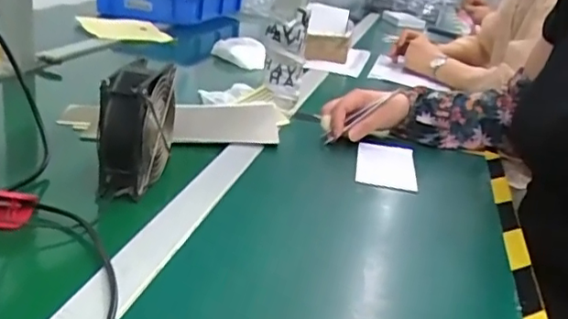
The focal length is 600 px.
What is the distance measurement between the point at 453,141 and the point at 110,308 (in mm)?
596

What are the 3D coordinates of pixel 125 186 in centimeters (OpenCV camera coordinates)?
(-16.2, 2.8, 60.7)

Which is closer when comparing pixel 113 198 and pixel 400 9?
pixel 113 198

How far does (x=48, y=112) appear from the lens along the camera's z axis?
105.5 cm

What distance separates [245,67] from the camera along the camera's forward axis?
1243mm

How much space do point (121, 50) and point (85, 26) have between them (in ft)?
0.469

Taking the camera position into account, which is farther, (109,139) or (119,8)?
(119,8)

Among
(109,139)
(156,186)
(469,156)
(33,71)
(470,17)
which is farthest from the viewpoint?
(470,17)

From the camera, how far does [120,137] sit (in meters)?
0.584

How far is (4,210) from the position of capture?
538 millimetres

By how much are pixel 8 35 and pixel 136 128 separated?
591mm

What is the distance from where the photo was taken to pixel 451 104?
0.871m

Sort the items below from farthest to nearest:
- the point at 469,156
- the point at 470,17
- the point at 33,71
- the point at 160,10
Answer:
1. the point at 470,17
2. the point at 160,10
3. the point at 33,71
4. the point at 469,156

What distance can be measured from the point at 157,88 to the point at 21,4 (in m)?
0.525

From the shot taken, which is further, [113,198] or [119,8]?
[119,8]

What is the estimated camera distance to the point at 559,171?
2.128 ft

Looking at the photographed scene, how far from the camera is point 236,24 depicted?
74.12 inches

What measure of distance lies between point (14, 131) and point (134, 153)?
59.2 cm

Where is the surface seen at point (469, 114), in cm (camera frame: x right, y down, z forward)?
(27.2, -6.6, 87.5)

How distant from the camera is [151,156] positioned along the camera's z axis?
2.022 feet

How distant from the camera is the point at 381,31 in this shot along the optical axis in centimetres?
246.4

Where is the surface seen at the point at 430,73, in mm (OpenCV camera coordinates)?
(329, -193, 1342)

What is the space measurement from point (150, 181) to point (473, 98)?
0.505m
